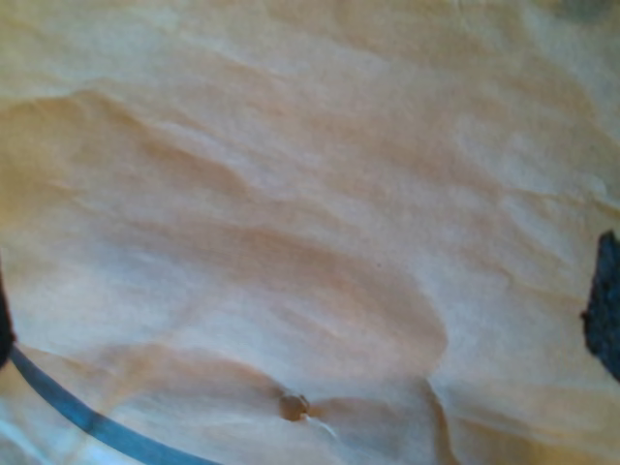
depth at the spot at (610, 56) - 16.3 centimetres.
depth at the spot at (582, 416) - 25.3 centimetres.
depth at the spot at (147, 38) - 19.4 centimetres.
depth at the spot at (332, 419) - 29.2 centimetres.
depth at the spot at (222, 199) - 22.5 centimetres.
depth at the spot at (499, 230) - 20.3 centimetres.
